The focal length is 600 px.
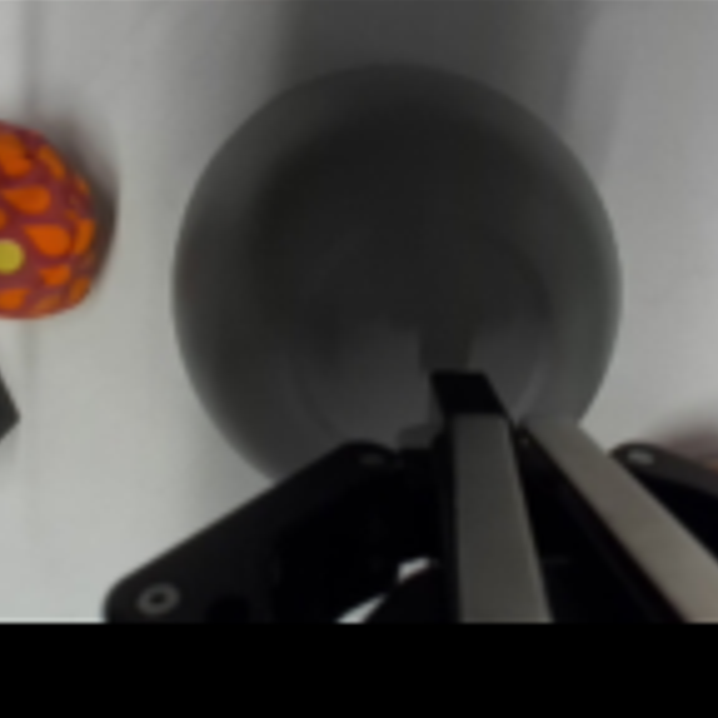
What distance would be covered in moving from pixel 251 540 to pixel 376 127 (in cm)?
13.5

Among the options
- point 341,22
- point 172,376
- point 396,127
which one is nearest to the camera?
point 396,127

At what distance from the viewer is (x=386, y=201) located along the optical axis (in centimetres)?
17.9

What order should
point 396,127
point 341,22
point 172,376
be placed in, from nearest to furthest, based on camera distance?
point 396,127
point 341,22
point 172,376

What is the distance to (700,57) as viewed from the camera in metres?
0.230

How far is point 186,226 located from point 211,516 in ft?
0.428

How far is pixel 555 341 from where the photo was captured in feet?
0.639

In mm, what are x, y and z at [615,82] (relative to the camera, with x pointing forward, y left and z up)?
(229, -99, 107)

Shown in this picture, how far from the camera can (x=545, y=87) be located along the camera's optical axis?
22.7 centimetres

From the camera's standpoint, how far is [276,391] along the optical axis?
193mm

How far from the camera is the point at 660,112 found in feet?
0.771

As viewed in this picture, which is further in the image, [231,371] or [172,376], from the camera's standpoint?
[172,376]

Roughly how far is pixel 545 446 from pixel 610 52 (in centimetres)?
18.6

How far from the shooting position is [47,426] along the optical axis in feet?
0.822

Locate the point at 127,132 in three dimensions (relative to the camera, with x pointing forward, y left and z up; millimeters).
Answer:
(216, 86, 84)

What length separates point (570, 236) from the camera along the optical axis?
7.56 inches

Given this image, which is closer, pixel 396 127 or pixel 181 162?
pixel 396 127

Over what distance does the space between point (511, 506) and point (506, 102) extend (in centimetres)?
15.8

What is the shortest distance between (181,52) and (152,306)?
0.317 ft

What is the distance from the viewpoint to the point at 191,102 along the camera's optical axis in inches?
8.46

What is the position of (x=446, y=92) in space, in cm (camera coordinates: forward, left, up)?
(19.4, -2.9, 8.8)

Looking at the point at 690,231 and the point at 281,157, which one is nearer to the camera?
the point at 281,157

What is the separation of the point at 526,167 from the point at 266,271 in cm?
8.7
